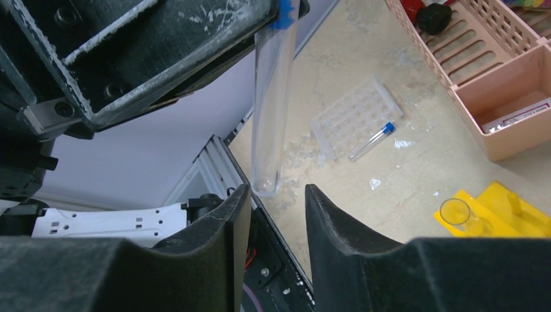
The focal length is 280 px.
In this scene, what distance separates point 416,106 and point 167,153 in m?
0.559

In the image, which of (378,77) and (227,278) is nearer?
(227,278)

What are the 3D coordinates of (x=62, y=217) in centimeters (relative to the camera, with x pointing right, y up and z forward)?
(-30.1, -7.8, 38.5)

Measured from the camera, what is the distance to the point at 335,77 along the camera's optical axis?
53.3 cm

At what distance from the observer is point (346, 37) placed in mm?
545

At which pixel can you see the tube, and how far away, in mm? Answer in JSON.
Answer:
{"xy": [273, 97], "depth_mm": 97}

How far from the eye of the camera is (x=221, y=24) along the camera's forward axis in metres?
0.084

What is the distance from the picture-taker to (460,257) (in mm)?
33

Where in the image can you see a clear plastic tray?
(354, 117)

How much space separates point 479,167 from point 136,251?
1.329 feet

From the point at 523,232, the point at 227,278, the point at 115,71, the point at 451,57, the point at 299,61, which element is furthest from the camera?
the point at 299,61

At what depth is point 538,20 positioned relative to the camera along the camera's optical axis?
1.106 ft

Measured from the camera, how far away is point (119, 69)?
108 mm

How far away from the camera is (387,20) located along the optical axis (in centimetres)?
49.5

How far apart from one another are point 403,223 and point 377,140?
0.132m

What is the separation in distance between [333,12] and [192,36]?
1.929ft

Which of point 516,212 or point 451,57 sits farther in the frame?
point 451,57

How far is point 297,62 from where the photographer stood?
615 millimetres

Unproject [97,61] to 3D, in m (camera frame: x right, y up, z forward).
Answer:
(-0.069, 0.037, 0.105)
